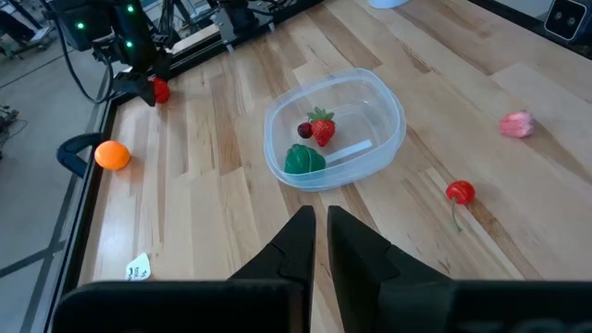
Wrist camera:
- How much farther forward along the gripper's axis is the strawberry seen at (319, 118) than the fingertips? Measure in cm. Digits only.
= 31.4
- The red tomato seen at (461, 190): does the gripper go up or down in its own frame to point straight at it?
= down
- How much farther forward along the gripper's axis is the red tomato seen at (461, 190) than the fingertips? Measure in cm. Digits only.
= 17.1
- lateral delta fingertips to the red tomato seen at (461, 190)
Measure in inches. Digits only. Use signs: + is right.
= 5.9
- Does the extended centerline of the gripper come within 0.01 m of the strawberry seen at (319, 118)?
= no
